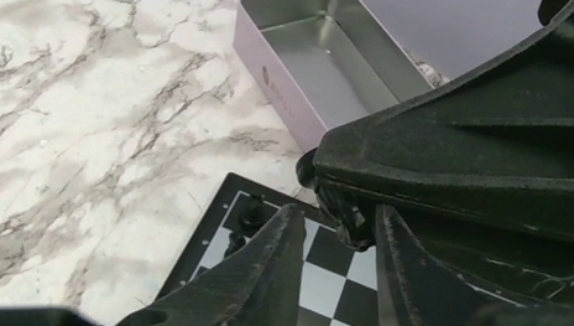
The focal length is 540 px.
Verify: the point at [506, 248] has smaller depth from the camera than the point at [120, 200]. Yes.
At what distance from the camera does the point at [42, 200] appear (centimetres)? 40.0 cm.
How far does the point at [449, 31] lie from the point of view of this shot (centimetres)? 55.5 cm.
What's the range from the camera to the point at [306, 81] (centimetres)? 50.2 cm.
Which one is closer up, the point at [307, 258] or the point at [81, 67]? The point at [307, 258].
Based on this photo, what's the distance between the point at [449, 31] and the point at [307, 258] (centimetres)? 31.4 cm.
